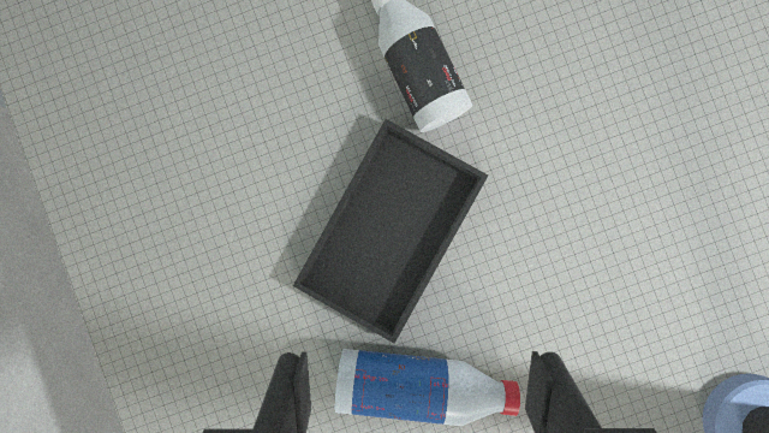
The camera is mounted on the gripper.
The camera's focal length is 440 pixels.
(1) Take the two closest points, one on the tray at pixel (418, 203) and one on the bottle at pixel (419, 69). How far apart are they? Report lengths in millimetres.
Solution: 5
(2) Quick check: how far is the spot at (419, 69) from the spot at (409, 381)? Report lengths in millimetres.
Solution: 276
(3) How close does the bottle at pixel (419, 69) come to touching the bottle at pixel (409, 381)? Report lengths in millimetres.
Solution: 212
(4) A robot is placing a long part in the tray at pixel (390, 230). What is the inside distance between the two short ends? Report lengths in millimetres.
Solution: 172
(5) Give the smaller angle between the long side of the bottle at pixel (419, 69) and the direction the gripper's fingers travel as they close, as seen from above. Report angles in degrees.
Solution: 65
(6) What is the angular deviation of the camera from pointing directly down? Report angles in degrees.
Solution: 2
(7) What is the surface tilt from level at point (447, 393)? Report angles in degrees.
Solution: 16
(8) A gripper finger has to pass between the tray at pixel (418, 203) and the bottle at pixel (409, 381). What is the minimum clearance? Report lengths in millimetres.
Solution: 10
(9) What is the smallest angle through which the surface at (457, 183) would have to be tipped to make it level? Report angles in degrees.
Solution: 0
